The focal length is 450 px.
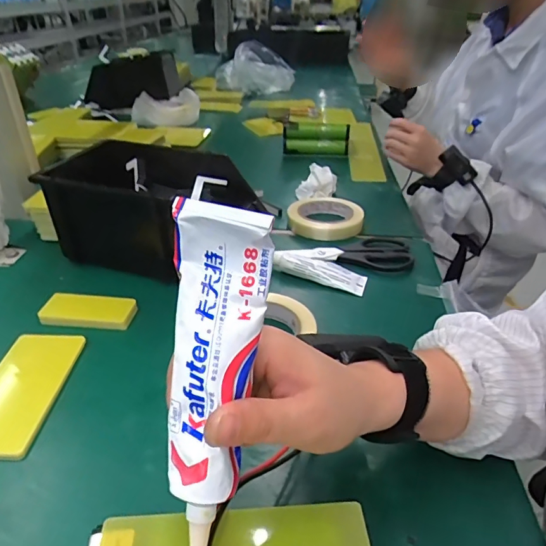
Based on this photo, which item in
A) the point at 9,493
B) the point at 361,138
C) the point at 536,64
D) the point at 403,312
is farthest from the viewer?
the point at 361,138

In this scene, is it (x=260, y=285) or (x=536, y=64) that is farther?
(x=536, y=64)

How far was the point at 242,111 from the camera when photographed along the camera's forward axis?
1.254 metres

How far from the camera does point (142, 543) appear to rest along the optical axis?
238mm

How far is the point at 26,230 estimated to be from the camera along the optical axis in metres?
0.630

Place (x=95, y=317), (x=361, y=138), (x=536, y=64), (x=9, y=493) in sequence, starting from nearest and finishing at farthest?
(x=9, y=493) → (x=95, y=317) → (x=536, y=64) → (x=361, y=138)

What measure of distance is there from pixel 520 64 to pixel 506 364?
730 mm

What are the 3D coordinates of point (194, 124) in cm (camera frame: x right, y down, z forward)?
(-20.2, -38.1, 115.0)

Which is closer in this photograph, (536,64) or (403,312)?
(403,312)

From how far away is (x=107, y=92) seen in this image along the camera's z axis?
4.040 ft

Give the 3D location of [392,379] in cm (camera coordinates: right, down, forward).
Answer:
(7.3, 6.5, 27.5)

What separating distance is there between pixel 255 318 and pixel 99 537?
153 millimetres

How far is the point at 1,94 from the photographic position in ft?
1.971

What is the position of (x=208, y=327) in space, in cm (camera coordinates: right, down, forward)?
(-2.9, 2.4, 20.0)

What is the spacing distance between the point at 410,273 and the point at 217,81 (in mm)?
1209

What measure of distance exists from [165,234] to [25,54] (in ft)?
3.415

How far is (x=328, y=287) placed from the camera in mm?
543

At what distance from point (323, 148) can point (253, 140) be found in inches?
7.08

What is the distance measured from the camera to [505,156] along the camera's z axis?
30.86 inches

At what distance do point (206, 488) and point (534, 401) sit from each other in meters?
0.250

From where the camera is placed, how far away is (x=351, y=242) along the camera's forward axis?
62.6 cm

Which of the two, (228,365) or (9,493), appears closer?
(228,365)

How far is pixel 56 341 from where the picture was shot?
0.452 metres
